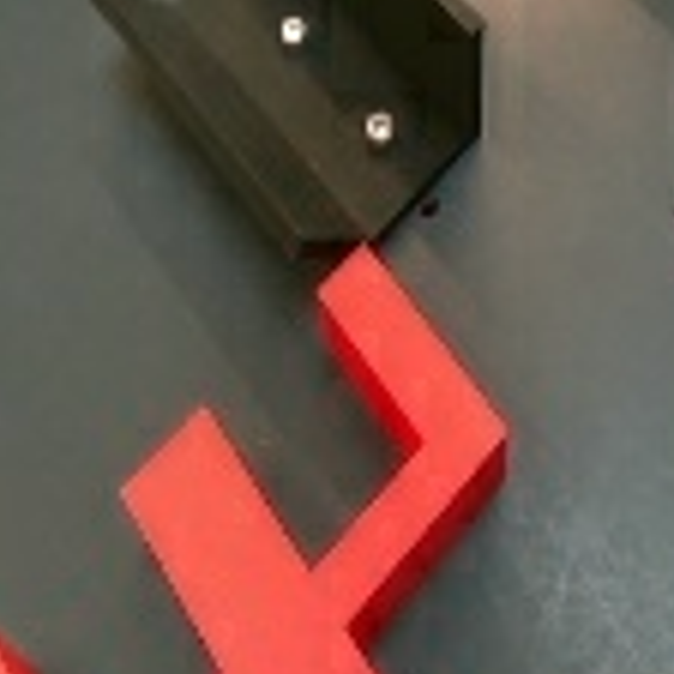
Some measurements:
1. I want to know how far the spot at pixel (376, 508) is from the camera. In centimetres, please.
27.6 centimetres
2. What's the camera depth reading for the spot at pixel (376, 634) in centimetres?
29.1 centimetres
3. camera to the spot at pixel (448, 9) distance pls
In centimetres, please.
31.2 centimetres
4. Given 50 centimetres, is the spot at pixel (99, 333) nearer the camera than that?
yes
5. How far is it from the spot at pixel (376, 508) over to the spot at pixel (376, 634) in centimetres?
3.4 centimetres
6. From the camera, how far is the spot at pixel (664, 376) in centimetres?
30.9 centimetres
7. How far is the spot at pixel (592, 153) from me, looking through this camera in centimetres?
34.2 centimetres
8. Distance of the spot at pixel (33, 346) from the lens in centimetres?
34.3 centimetres
